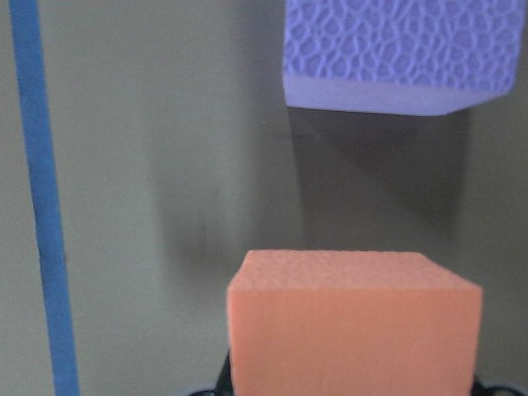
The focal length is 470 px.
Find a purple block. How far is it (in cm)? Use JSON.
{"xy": [404, 51], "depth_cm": 11.6}
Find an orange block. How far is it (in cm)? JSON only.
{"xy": [354, 364], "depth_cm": 10.6}
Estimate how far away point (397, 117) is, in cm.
18.3
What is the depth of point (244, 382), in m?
0.107
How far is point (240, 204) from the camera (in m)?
0.186
